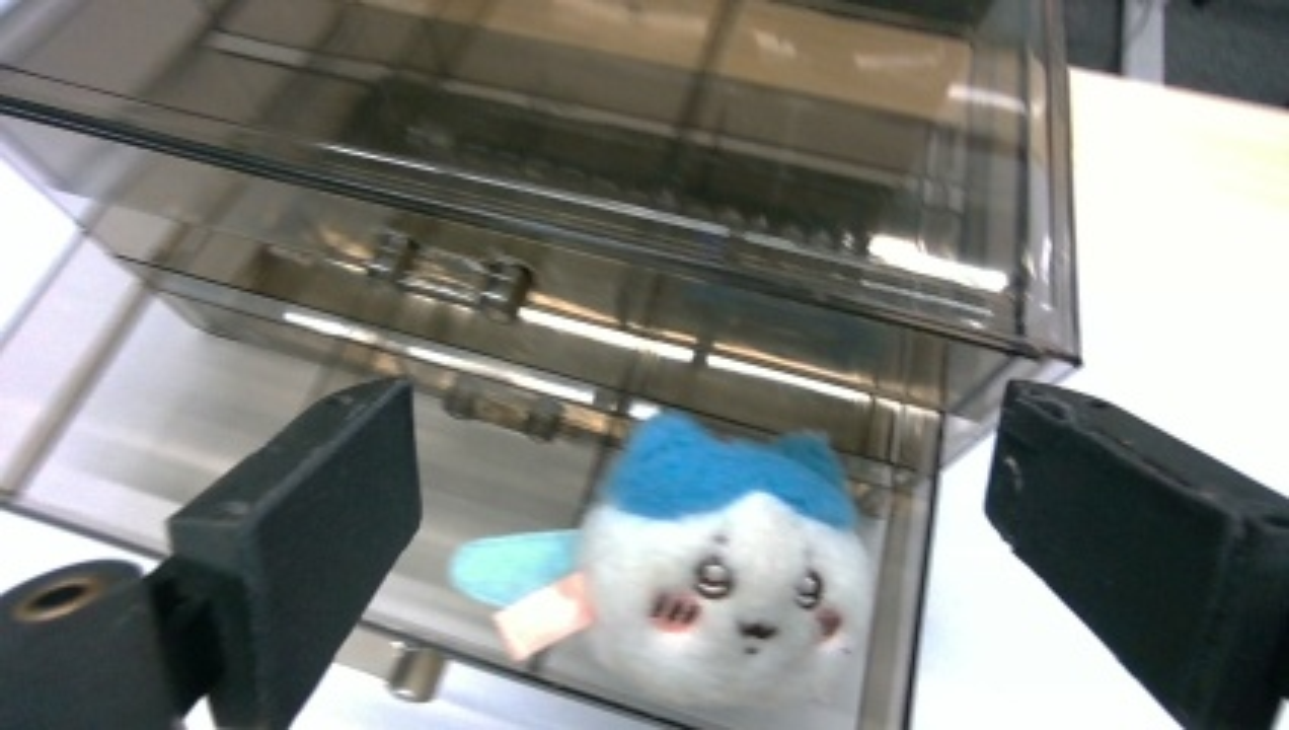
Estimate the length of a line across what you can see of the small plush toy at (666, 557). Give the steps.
True size ≈ 7.3 cm
Edges: (519, 535), (868, 588)
Size in the image = √((868 - 519)² + (588 - 535)²) = 353 px
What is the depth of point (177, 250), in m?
0.171
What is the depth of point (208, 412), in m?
0.215
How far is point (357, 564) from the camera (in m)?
0.075
